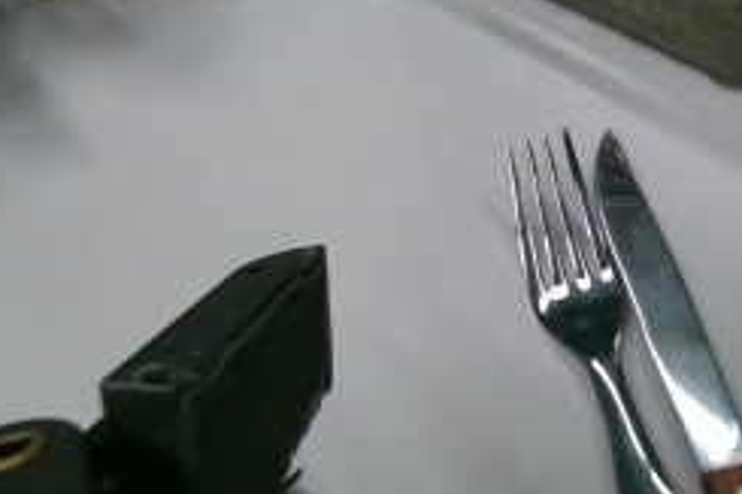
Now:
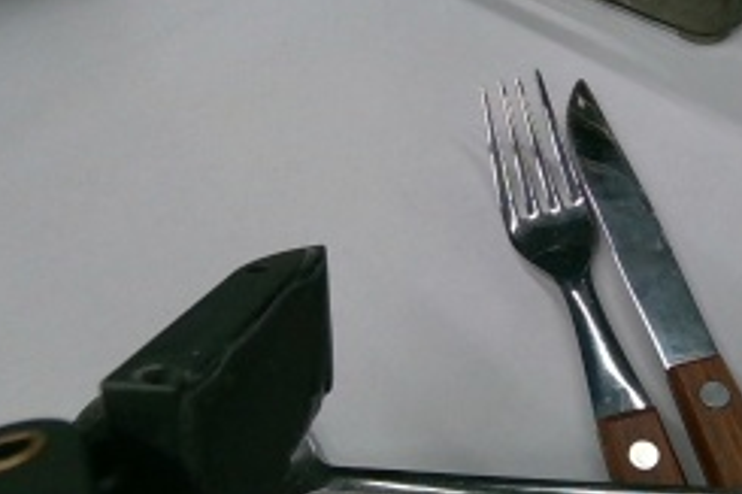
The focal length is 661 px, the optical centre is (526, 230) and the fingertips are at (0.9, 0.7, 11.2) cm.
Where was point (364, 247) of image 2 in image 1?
[383, 310]
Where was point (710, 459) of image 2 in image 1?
out of view
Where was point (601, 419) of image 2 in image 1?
out of view
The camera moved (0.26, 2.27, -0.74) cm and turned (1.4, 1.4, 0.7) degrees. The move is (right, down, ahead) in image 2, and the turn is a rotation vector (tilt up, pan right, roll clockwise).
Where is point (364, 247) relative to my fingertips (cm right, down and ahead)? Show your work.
Same point in image 1: (383, 310)
Lens distortion: small
Without the rotation = (383, 310) rotated by (-1.4, -1.4, -0.7) degrees = (367, 329)
Disparity in y = 329 - 247 = 82 px
Pixels from centre = 329 - 230 = 99 px
Depth = (focal length · move down - pixels from centre · move ahead) / disparity = (661 · 2.27 - 99 · (-0.74)) / 82 = (1500.47 - (-73.26)) / 82 = 1573.73 / 82 = 19.2 cm
Right of the camera = (x - centre x) · depth / focal length = (364 - 526) · 19.2 / 661 = -4.7 cm
Down from the camera = (y - centre y) · depth / focal length = (247 - 230) · 19.2 / 661 = 0.5 cm
From the fingertips = (right, down, depth) - fingertips = (-4.7, 0.5, 19.2) - (0.9, 0.7, 11.2) = (-5.6, -0.2, 8.0) cm
Between the fingers? no
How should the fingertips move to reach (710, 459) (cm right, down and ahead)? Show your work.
Same point in image 1: out of view, so can't triangulate
Depth by eye ≈ 12.9 cm
Right of the camera = (x - centre x) · depth / focal length = (710 - 526) · 12.9 / 661 = 3.6 cm
Down from the camera = (y - centre y) · depth / focal length = (459 - 230) · 12.9 / 661 = 4.5 cm
From the fingertips = (right, down, depth) - fingertips = (3.6, 4.5, 12.9) - (0.9, 0.7, 11.2) = (2.7, 3.8, 1.7) cm
Between the fingers? no
